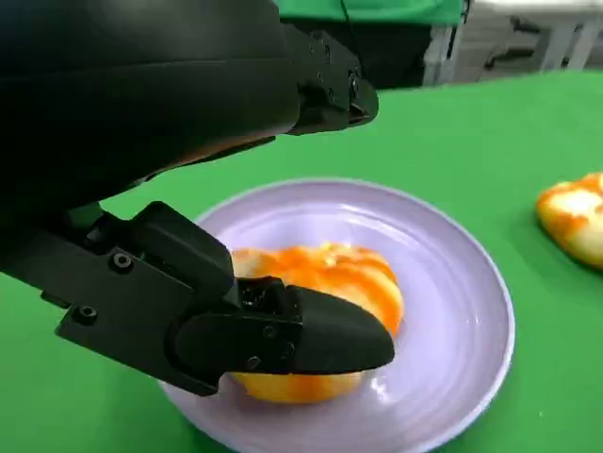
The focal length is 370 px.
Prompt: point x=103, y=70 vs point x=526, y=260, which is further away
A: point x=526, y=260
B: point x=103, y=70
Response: A

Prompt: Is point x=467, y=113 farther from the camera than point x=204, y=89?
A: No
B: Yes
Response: B

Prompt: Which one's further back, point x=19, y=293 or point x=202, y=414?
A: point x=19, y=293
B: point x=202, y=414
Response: A

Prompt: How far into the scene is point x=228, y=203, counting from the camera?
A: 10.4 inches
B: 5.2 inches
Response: A

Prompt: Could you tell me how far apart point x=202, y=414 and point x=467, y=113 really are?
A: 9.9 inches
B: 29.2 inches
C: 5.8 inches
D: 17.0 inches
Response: D

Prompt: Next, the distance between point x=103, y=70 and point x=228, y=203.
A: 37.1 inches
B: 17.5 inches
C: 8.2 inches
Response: C

